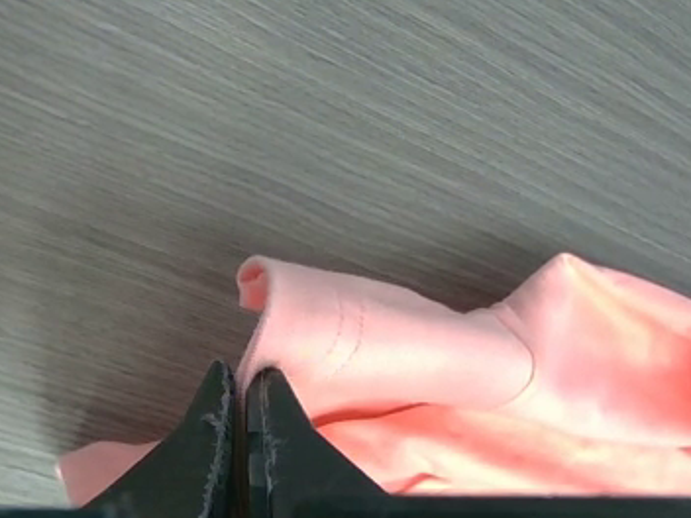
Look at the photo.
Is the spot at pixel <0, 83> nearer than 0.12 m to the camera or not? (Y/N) N
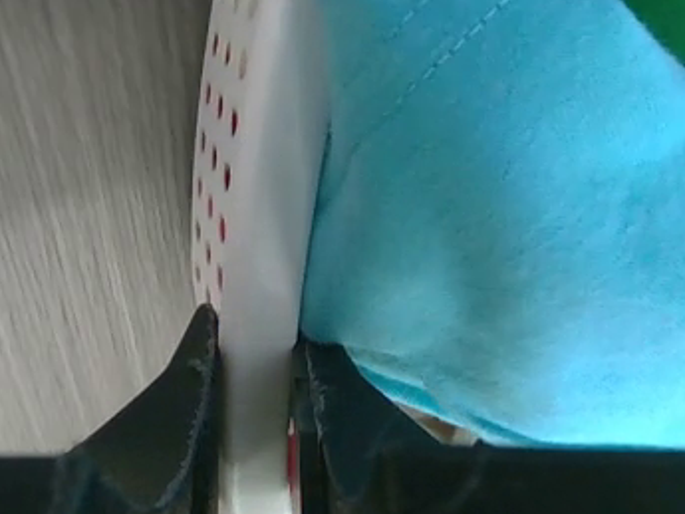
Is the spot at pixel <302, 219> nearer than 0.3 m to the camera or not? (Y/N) Y
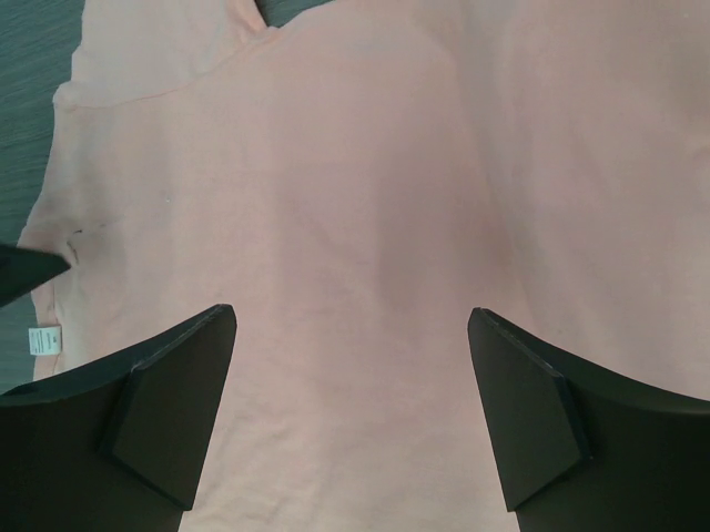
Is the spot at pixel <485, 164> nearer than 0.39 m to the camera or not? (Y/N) Y
